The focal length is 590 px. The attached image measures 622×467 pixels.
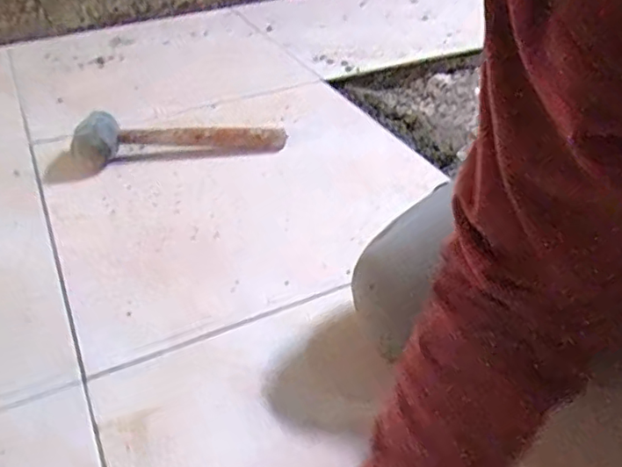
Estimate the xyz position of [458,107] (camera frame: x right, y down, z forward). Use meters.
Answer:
(0.275, -0.236, 1.098)

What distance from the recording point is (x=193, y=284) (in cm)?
62.5

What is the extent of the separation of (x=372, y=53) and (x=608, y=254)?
3.017 ft

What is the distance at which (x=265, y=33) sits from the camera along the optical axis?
1324 millimetres

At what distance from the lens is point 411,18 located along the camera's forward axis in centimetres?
139.9

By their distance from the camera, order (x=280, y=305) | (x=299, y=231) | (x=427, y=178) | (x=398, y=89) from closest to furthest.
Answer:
(x=280, y=305)
(x=299, y=231)
(x=427, y=178)
(x=398, y=89)

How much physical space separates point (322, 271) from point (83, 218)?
0.324 metres

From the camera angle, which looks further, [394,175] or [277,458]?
[394,175]

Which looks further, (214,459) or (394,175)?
(394,175)

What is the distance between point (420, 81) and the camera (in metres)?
1.169

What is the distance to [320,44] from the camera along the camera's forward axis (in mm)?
1251

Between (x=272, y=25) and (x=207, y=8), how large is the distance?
0.239m

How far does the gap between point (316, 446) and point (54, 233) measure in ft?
1.392

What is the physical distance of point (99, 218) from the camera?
0.751 meters

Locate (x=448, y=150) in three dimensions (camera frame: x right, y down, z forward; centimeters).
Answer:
(21.9, -13.2, 93.4)

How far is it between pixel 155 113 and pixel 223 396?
0.601m

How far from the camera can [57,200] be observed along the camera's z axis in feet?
2.611

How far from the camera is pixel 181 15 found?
1408 mm

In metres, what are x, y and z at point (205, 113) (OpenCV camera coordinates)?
(-0.178, -0.201, 0.986)

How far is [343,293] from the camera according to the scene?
2.029 ft

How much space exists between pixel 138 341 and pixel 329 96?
62.7 cm

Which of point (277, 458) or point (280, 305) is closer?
point (277, 458)

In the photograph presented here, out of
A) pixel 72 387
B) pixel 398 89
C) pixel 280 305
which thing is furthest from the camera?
pixel 398 89
